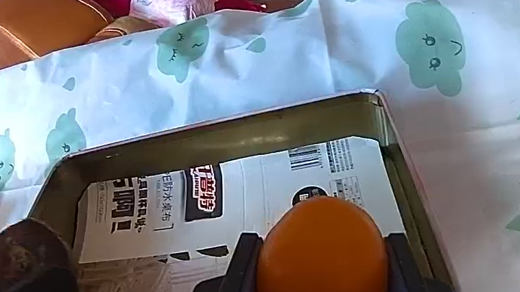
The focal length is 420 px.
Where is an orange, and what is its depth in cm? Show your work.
Position in the image: (323, 257)
Endpoints: (258, 261), (387, 274)
Size in the image = √((387 - 258)² + (274 - 261)²) = 130 px
Actual size ≈ 3.4 cm
Depth = focal length · actual size / size in the image = 420 · 3.4 / 130 = 11.0 cm
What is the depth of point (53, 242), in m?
0.132
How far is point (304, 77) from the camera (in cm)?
26.7
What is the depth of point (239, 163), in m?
0.246
